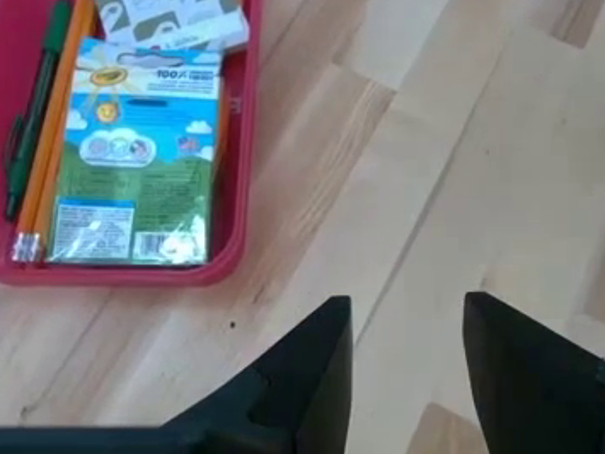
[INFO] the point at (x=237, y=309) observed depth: 0.278 m.
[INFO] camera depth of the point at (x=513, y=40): 0.322 m.
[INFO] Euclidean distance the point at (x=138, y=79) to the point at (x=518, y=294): 0.217 m.
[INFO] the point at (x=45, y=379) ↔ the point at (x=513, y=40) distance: 0.315 m.
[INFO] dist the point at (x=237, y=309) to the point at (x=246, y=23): 0.157 m.
